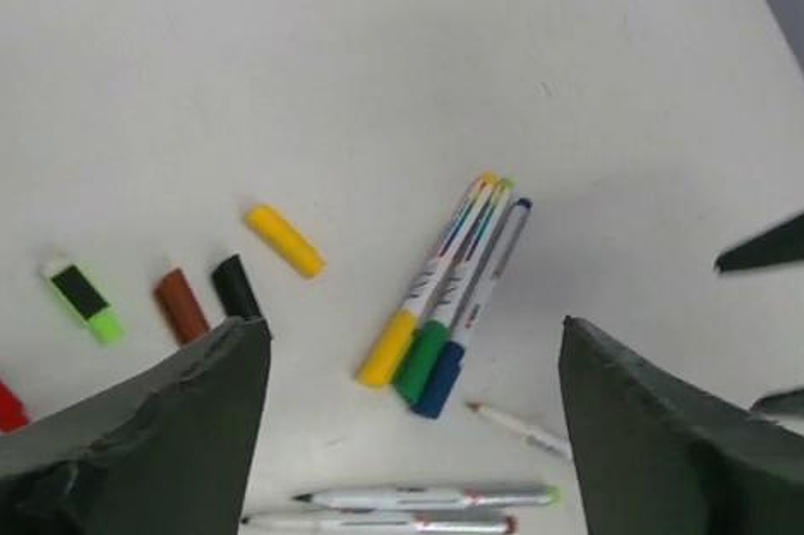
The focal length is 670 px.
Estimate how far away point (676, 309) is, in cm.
42.2
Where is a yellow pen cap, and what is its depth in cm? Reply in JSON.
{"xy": [266, 222], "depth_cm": 31.2}
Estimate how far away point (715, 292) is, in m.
0.442
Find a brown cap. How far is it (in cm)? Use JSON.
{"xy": [175, 297], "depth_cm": 28.3}
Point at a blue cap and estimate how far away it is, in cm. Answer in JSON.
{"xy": [446, 371], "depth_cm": 32.7}
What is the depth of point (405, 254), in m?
0.349
